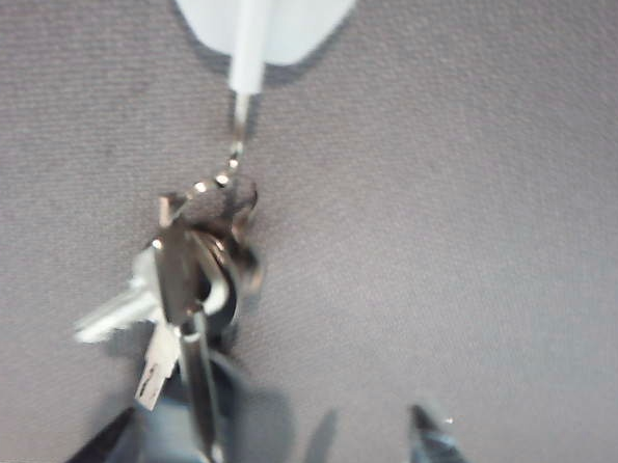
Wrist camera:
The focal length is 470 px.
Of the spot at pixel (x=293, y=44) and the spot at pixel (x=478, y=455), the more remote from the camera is the spot at pixel (x=478, y=455).
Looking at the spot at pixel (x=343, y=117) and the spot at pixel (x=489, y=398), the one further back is the spot at pixel (x=489, y=398).
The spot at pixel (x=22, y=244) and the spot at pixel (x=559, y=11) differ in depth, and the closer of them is the spot at pixel (x=559, y=11).
